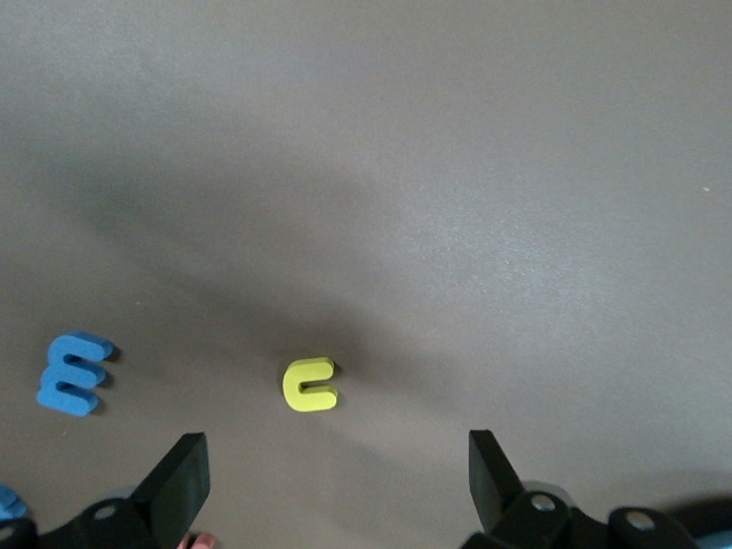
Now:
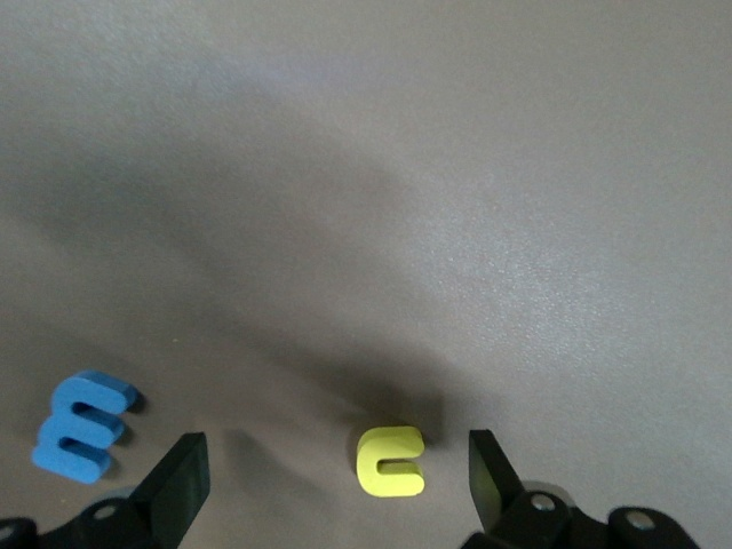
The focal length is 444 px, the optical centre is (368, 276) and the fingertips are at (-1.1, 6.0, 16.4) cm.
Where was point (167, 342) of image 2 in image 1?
[133, 305]
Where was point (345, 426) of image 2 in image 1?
[276, 359]
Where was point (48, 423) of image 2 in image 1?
[47, 372]
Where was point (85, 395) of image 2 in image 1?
[73, 348]
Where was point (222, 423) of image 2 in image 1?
[181, 365]
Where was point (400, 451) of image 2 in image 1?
[316, 375]
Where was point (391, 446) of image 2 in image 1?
[309, 372]
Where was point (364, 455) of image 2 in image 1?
[288, 380]
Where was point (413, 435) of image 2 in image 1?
[326, 363]
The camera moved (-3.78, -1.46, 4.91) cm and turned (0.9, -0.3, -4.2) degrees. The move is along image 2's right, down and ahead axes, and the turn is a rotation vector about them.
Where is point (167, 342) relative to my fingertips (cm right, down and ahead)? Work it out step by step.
Match in image 1: (133, 305)
Lens distortion: small
With the camera's turn undone = (133, 305) rotated by (-0.9, 0.3, 4.2) degrees = (134, 295)
Disparity in y = 295 - 342 = -47 px
Pixels from centre = 295 - 276 = 19 px
Depth = (focal length * move down - pixels from centre * move ahead) / disparity = (444 * (-1.46) - 19 * 4.91) / (-47) = (-648.24 - 93.29) / (-47) = -741.53 / (-47) = 15.8 cm
Right of the camera = (x - centre x) * depth / focal length = (167 - 368) * 15.8 / 444 = -7.2 cm
Down from the camera = (y - centre y) * depth / focal length = (342 - 276) * 15.8 / 444 = 2.3 cm
From the fingertips = (right, down, depth) - fingertips = (-7.2, 2.3, 15.8) - (-1.1, 6.0, 16.4) = (-6.1, -3.7, -0.6) cm
Would closing now pinch that exact spot? no
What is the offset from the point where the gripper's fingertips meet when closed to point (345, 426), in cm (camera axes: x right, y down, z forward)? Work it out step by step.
Match in image 1: (276, 359)
Lens distortion: small
With the camera's turn undone = (276, 359) rotated by (-0.9, 0.3, 4.2) degrees = (272, 359)
Disparity in x = 272 - 345 = -73 px
Pixels from centre = 272 - 368 = -96 px
Depth = (focal length * move right - pixels from centre * move ahead) / disparity = (444 * (-3.78) - (-96) * 4.91) / (-73) = (-1678.32 - (-471.36)) / (-73) = -1206.96 / (-73) = 16.5 cm
Right of the camera = (x - centre x) * depth / focal length = (345 - 368) * 16.5 / 444 = -0.9 cm
Down from the camera = (y - centre y) * depth / focal length = (426 - 276) * 16.5 / 444 = 5.6 cm
From the fingertips = (right, down, depth) - fingertips = (-0.9, 5.6, 16.5) - (-1.1, 6.0, 16.4) = (0.2, -0.4, 0.1) cm
Would closing now pinch that exact spot? yes
